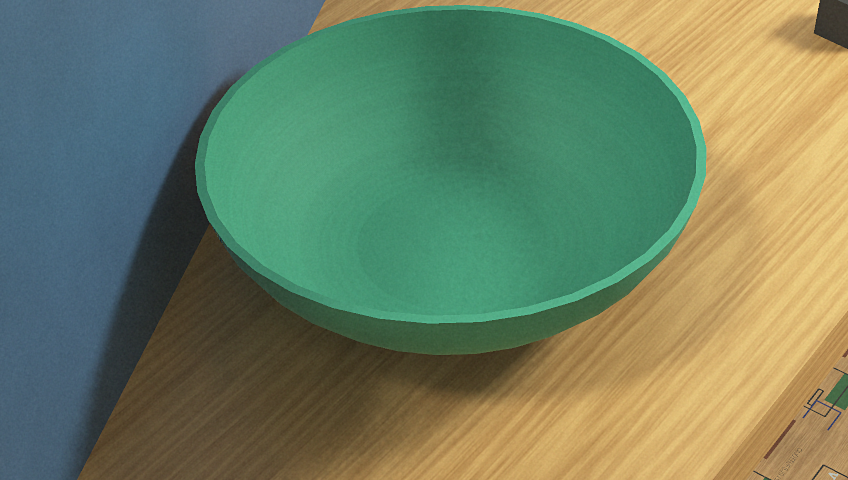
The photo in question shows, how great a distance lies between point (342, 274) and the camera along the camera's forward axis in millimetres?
445

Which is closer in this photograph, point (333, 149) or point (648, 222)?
point (648, 222)

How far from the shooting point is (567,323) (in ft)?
1.26

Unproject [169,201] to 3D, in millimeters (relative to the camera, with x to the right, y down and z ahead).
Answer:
(-81, -12, 434)

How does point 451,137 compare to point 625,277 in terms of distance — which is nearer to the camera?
point 625,277

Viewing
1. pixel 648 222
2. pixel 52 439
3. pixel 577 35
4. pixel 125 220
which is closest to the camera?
pixel 52 439

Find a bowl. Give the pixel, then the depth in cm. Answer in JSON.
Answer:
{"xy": [451, 176], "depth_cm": 48.1}

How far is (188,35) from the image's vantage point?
1.419 feet

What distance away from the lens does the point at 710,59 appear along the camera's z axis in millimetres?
535

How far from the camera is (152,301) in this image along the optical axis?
431 millimetres

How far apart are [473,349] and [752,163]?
0.16 meters

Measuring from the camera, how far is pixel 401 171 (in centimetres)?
48.3

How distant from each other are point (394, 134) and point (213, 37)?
74 mm

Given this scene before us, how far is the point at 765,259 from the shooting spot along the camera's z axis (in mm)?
450

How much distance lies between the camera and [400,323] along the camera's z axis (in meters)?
0.37

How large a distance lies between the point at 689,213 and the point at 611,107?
3.19 inches

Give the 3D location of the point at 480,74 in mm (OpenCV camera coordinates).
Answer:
(20, -59, 490)

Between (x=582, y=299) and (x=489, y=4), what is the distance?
0.23m
